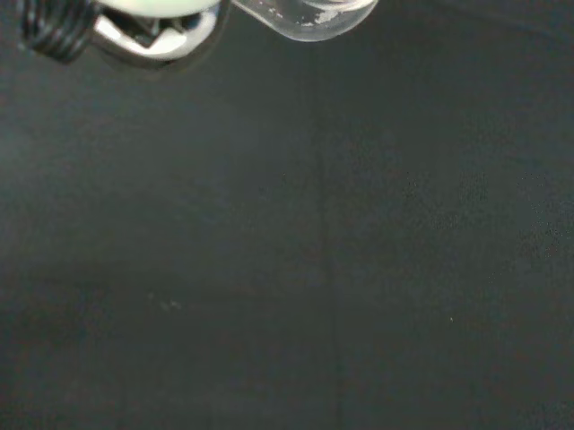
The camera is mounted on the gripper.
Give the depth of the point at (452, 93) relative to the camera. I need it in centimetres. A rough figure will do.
49 centimetres
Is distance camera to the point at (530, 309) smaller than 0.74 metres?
yes
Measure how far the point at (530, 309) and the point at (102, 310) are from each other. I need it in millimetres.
292 millimetres
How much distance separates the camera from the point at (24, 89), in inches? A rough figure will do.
14 inches
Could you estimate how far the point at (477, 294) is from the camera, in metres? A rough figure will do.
0.39 metres
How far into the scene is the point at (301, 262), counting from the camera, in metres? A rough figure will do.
0.35 metres
